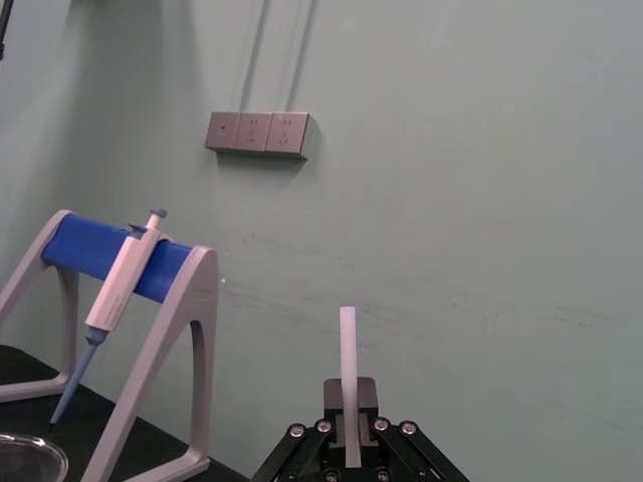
Operator: What's the extra depth of the spot at pixel <113, 43> beyond the spot at pixel <208, 424>? In m, please.
Robot: approximately 0.701 m
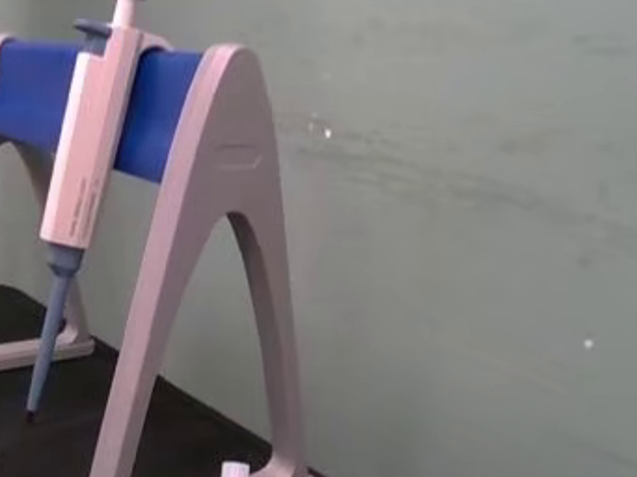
Operator: What's the extra depth of the spot at pixel <321, 289> beyond the spot at pixel <112, 449>? In m, please.
Robot: approximately 0.491 m
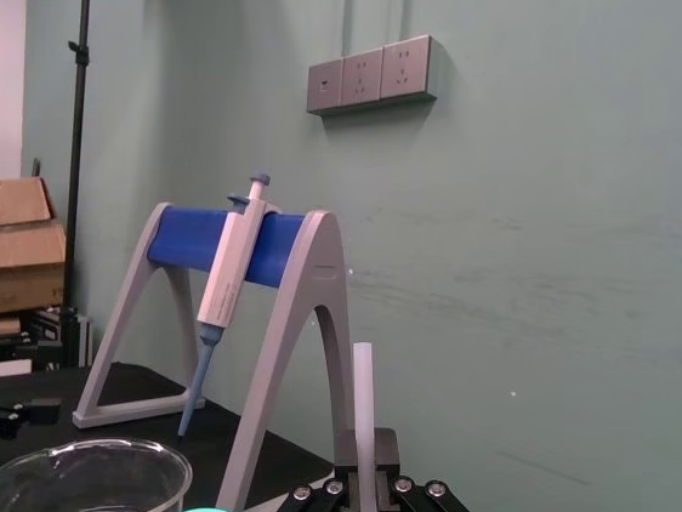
Operator: What's the extra depth of the spot at pixel <229, 188> beyond the spot at pixel <586, 456>? In m, please.
Robot: approximately 0.527 m
